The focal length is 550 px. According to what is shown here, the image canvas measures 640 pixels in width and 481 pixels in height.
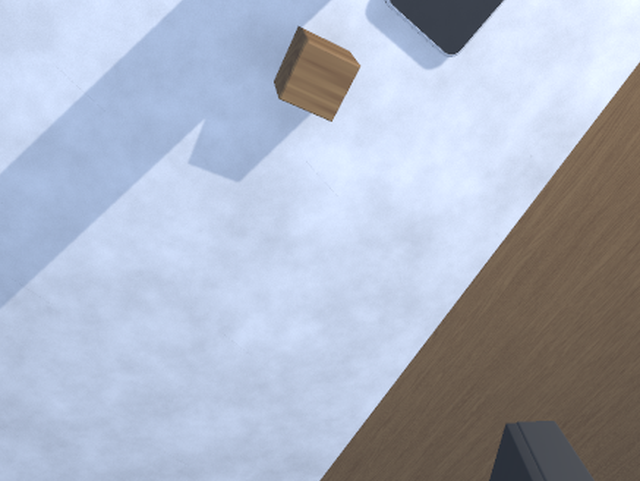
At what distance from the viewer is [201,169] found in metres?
0.417

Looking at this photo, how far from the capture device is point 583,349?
1.828 metres

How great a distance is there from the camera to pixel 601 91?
437 millimetres

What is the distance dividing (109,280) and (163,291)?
46 millimetres

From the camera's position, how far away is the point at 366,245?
478 mm

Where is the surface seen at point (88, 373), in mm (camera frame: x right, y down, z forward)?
(-222, 127, 507)

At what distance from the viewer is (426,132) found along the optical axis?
0.431m

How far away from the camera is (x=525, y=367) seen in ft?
6.016

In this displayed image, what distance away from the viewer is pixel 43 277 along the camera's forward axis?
44.4 centimetres

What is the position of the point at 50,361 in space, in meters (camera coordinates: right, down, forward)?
(-0.252, 0.113, 0.493)

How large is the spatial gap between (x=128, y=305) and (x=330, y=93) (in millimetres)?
257

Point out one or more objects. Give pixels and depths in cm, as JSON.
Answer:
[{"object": "cube", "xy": [315, 74], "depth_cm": 35.4}]

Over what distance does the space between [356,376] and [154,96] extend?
1.106 ft

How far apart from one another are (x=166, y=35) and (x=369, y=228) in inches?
8.49

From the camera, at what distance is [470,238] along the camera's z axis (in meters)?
0.492
